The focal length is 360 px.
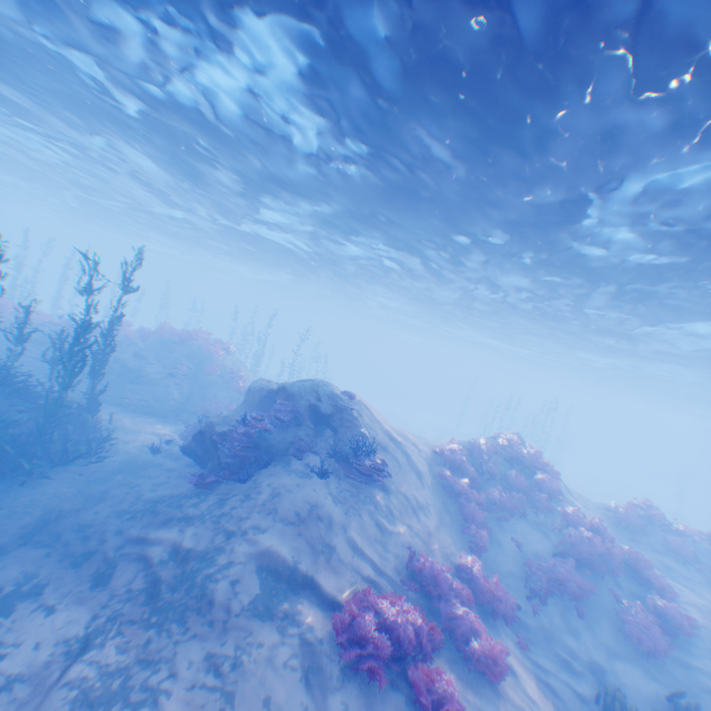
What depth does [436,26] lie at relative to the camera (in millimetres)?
7059

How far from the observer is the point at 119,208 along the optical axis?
106 ft

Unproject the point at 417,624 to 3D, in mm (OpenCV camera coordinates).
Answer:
(1267, 5536, 7305)

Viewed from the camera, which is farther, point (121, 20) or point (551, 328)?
point (551, 328)

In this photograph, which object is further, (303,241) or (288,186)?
(303,241)

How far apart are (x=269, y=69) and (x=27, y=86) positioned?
42.0 ft

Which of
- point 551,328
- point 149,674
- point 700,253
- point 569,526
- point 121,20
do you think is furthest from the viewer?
point 551,328

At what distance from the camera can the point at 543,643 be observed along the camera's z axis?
34.6ft

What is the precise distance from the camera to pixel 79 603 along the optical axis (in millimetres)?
6973

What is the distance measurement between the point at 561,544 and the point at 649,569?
3.53 metres

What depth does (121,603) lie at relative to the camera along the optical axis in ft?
22.9

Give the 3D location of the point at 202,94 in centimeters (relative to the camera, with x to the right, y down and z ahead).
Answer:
(-500, -852, 1163)

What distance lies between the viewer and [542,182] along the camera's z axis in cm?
1081

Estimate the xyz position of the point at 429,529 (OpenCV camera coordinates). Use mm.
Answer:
(2353, 5536, 11320)

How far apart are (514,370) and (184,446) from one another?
2634 inches

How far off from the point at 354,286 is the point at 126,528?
95.0ft

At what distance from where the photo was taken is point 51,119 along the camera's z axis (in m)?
17.3

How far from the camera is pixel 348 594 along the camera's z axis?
7.97 m

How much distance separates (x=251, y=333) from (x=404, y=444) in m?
30.8

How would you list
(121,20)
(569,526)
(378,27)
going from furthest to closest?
(569,526) → (121,20) → (378,27)

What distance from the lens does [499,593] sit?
1006 cm

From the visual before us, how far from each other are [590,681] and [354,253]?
881 inches

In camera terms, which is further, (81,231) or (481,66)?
(81,231)
